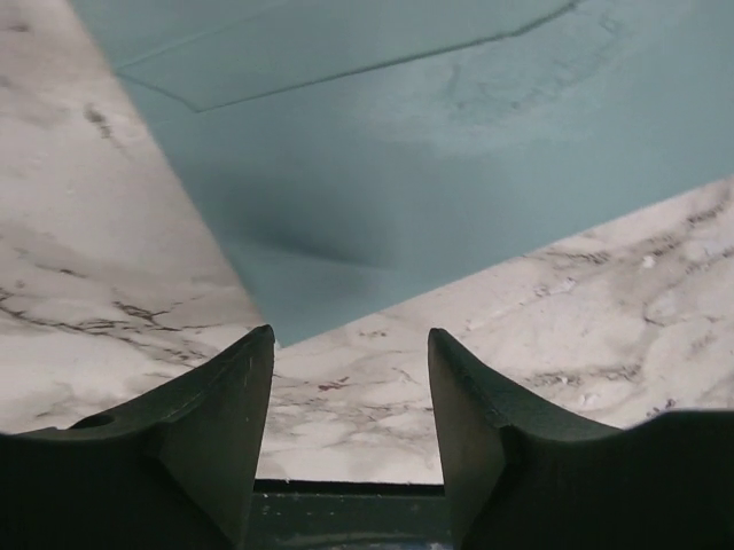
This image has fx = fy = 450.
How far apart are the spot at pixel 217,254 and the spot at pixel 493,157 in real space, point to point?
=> Roughly 102 millimeters.
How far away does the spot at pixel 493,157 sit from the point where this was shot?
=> Roughly 156 millimeters.
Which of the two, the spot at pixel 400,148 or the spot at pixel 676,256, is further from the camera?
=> The spot at pixel 676,256.
